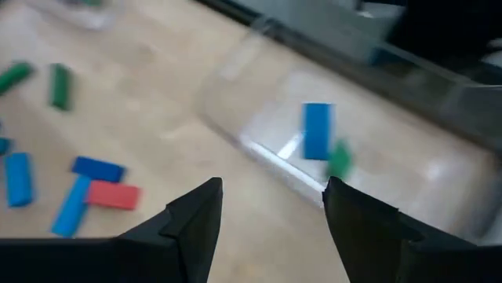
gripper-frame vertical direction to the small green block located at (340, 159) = Down
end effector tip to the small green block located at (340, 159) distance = 21.1 cm
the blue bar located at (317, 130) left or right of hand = Right
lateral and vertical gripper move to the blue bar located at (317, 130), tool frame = 6.7 cm right; 3.7 cm down
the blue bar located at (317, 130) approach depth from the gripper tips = 19.2 cm
